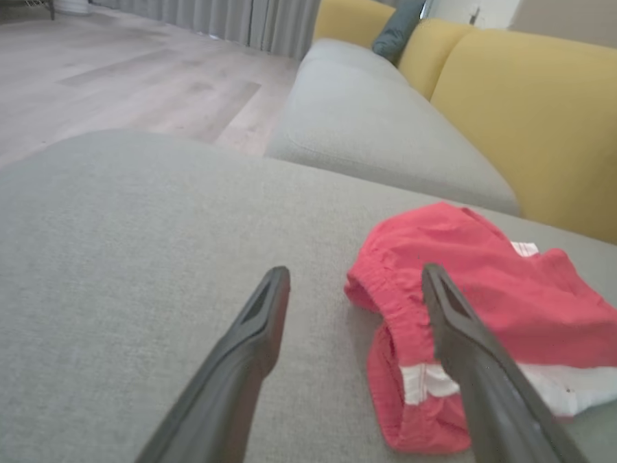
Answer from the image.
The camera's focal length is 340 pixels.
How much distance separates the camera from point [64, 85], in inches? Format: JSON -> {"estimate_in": 61.1}
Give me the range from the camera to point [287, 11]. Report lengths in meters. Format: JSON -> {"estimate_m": 3.380}
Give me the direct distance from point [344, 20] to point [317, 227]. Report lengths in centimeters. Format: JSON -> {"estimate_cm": 275.4}
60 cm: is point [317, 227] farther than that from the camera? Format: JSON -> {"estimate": false}
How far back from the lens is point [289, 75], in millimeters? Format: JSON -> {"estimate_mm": 2844}
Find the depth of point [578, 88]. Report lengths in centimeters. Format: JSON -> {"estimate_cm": 65.3}
